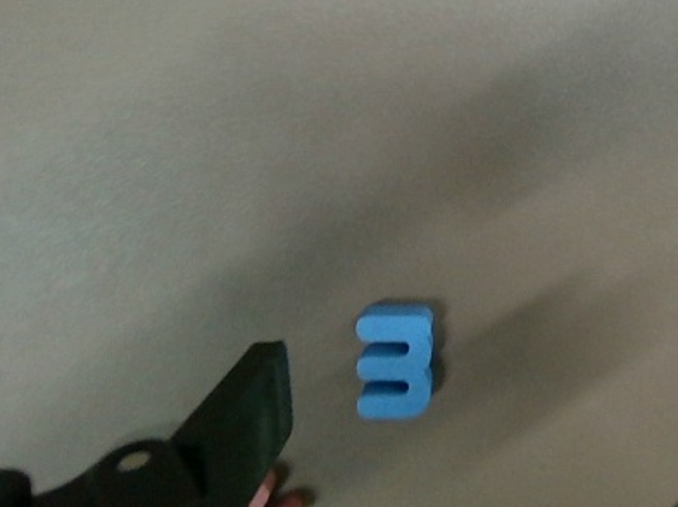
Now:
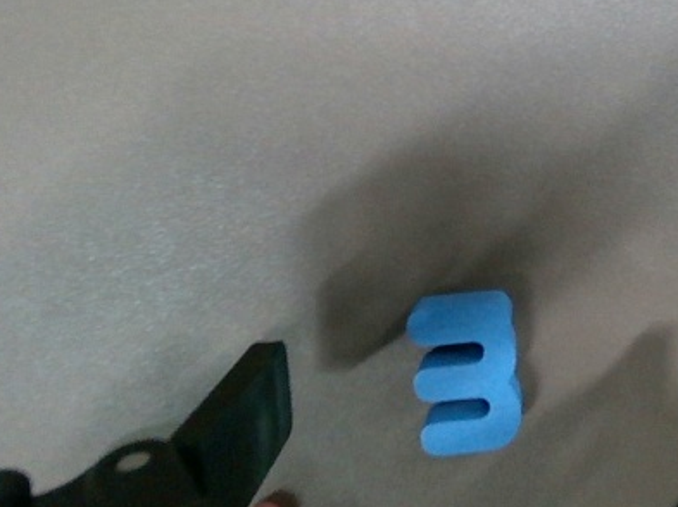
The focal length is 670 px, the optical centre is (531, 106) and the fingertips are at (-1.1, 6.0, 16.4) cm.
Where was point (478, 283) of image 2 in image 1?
[411, 301]
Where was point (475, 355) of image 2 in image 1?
[402, 351]
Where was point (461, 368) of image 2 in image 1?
[391, 359]
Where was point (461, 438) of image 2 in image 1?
[386, 408]
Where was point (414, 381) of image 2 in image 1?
[357, 366]
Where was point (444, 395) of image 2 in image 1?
[376, 377]
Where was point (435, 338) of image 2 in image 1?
[375, 336]
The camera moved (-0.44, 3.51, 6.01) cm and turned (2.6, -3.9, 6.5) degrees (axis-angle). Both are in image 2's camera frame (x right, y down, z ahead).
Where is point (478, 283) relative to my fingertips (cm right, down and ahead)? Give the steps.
Same point in image 1: (411, 301)
Lens distortion: small
Corrected for the turn = (411, 301) rotated by (-2.6, 3.9, -6.5) degrees = (481, 342)
Shift in y = 342 - 283 = 59 px
Pixels from centre = 342 - 106 = 236 px
Depth = (focal length · move down - pixels from centre · move ahead) / shift = (670 · 3.51 - 236 · 6.01) / 59 = (2351.7 - 1418.36) / 59 = 933.34 / 59 = 15.8 cm
Right of the camera = (x - centre x) · depth / focal length = (478 - 531) · 15.8 / 670 = -1.2 cm
Down from the camera = (y - centre y) · depth / focal length = (283 - 106) · 15.8 / 670 = 4.2 cm
Offset = (right, down, depth) - fingertips = (-1.2, 4.2, 15.8) - (-1.1, 6.0, 16.4) = (-0.1, -1.8, -0.6) cm
Between the fingers? no
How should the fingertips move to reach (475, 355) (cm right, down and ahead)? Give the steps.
Same point in image 1: (402, 351)
Lens distortion: small
Corrected for the turn = (402, 351) rotated by (-2.6, 3.9, -6.5) degrees = (477, 394)
Shift in y = 394 - 355 = 39 px
Pixels from centre = 394 - 106 = 288 px
Depth = (focal length · move down - pixels from centre · move ahead) / shift = (670 · 3.51 - 288 · 6.01) / 39 = (2351.7 - 1730.88) / 39 = 620.82 / 39 = 15.9 cm
Right of the camera = (x - centre x) · depth / focal length = (475 - 531) · 15.9 / 670 = -1.3 cm
Down from the camera = (y - centre y) · depth / focal length = (355 - 106) · 15.9 / 670 = 5.9 cm
Offset = (right, down, depth) - fingertips = (-1.3, 5.9, 15.9) - (-1.1, 6.0, 16.4) = (-0.2, -0.1, -0.5) cm
Between the fingers? yes
